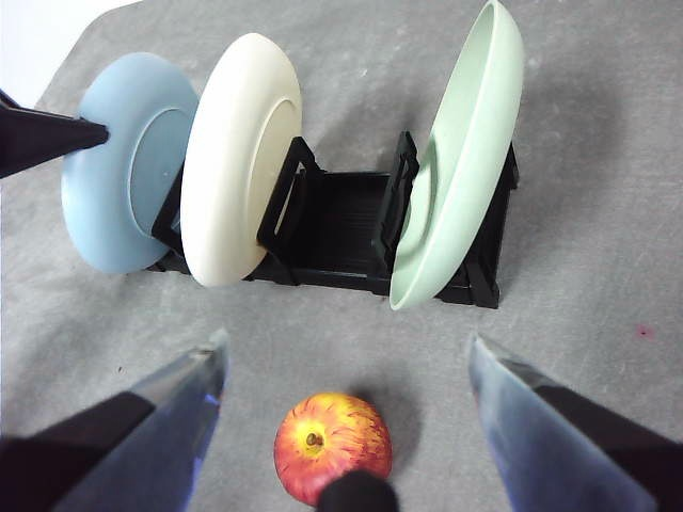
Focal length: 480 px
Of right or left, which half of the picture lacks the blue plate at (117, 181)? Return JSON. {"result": "right"}
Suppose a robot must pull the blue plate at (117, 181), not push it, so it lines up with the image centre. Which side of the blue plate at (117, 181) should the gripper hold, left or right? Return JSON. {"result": "right"}
